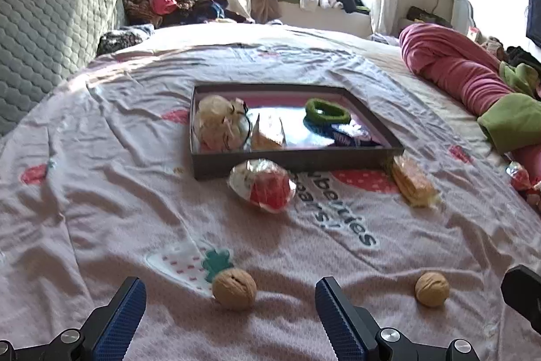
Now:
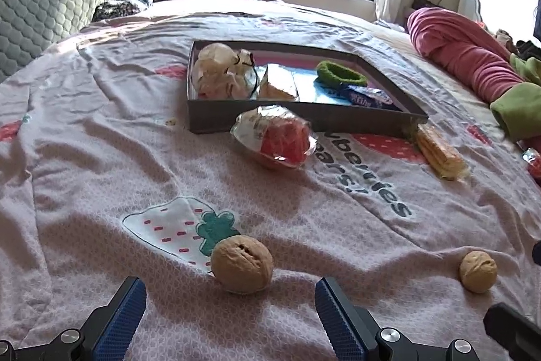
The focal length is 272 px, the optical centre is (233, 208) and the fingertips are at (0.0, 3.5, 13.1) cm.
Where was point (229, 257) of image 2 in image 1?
[224, 285]
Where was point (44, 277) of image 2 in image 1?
[88, 300]
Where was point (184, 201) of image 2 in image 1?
[191, 241]
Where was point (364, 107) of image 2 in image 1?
[343, 148]
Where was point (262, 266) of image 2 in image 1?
[247, 290]
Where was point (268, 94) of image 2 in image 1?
[259, 143]
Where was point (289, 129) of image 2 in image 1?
[271, 182]
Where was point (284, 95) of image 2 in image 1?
[272, 144]
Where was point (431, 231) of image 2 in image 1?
[391, 257]
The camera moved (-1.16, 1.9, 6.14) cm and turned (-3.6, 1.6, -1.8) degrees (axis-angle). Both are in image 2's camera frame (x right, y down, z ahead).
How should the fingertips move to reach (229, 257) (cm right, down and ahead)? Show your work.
Match in image 1: (224, 285)
Lens distortion: small
Corrected for the turn = (224, 285) rotated by (3.6, -1.6, 1.8) degrees = (214, 267)
Parallax in x = 214 − 229 = -15 px
Pixels from centre = 214 − 233 = -19 px
Depth = (focal length × move right − pixels from centre × move ahead) ÷ parallax = (272 × (-1.16) − (-19) × 6.14) ÷ (-15) = (-315.52 − (-116.66)) ÷ (-15) = -198.86 ÷ (-15) = 13.3 cm
Right of the camera = (x − centre x) × depth ÷ focal length = (229 − 233) × 13.3 ÷ 272 = -0.2 cm
Down from the camera = (y − centre y) × depth ÷ focal length = (257 − 208) × 13.3 ÷ 272 = 2.4 cm
Offset = (right, down, depth) − fingertips = (-0.2, 2.4, 13.3) − (0.0, 3.5, 13.1) = (-0.2, -1.1, 0.2) cm
Between the fingers? maybe
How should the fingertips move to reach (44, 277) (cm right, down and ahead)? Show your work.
Match in image 1: (88, 300)
Lens distortion: too large to triangulate
Estimated depth ≈ 13.6 cm
Right of the camera ≈ -11.8 cm
Down from the camera ≈ 4.3 cm
Offset = (right, down, depth) − fingertips = (-11.8, 4.3, 13.6) − (0.0, 3.5, 13.1) = (-11.8, 0.8, 0.5) cm
Between the fingers? no
